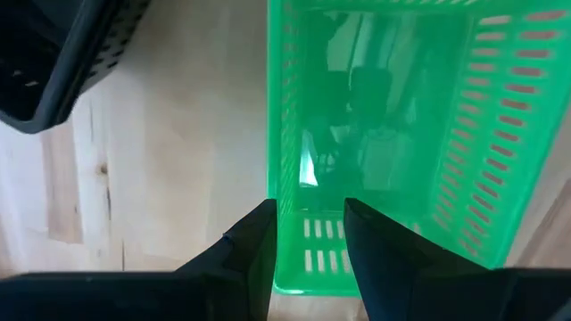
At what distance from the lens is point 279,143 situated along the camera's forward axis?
12.0 cm

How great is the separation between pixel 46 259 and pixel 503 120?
0.32 m

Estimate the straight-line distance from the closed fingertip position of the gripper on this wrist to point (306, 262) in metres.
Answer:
0.06

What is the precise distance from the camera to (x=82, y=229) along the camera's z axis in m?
0.21

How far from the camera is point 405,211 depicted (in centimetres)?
19.5

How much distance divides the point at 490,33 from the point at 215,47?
0.475 feet

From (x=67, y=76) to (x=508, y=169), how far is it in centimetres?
19.4

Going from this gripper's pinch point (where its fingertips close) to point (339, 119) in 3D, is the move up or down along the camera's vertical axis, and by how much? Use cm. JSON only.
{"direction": "up", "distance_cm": 4.5}

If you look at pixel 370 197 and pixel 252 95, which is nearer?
pixel 252 95

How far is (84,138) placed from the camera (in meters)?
0.18

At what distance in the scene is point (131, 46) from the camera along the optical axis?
0.530 feet

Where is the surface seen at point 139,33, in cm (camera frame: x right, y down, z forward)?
(-8.2, -7.2, 15.9)

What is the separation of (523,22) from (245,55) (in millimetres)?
134

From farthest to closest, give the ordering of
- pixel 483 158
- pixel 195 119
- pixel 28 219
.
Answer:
pixel 28 219, pixel 195 119, pixel 483 158

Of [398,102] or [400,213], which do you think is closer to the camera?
[398,102]

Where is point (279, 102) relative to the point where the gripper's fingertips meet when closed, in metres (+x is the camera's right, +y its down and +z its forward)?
(-0.013, -0.043, 0.005)

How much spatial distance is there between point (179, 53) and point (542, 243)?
0.28 metres

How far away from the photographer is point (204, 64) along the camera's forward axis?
0.16 m

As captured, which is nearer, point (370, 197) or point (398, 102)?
point (398, 102)

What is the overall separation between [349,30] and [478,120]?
0.277ft

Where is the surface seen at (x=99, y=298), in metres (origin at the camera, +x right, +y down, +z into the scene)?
(-0.023, 0.017, 0.035)

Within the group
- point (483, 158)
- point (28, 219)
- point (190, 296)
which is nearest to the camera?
point (190, 296)

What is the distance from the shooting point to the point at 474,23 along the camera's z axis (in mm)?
152

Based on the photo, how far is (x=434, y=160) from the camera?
7.18 inches

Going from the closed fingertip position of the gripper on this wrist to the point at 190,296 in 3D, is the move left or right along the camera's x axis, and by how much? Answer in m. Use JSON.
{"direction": "left", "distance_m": 0.022}

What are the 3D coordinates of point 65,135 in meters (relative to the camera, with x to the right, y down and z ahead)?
(-0.142, -0.017, 0.182)

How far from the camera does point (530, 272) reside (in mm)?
35
